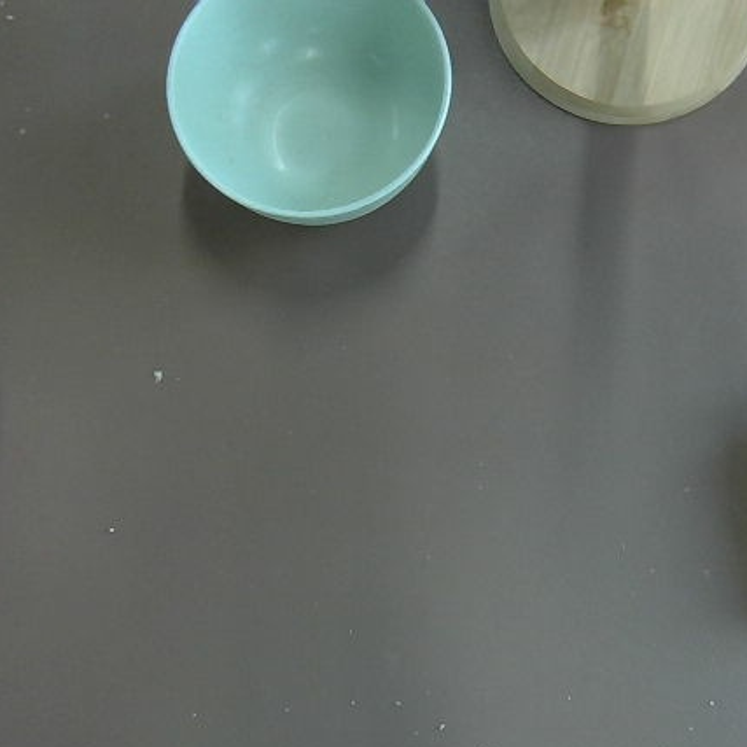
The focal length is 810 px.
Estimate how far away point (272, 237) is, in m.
0.43
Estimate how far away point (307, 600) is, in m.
0.41
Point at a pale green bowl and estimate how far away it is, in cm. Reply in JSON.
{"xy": [310, 104], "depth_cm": 42.8}
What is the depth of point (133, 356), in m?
0.42
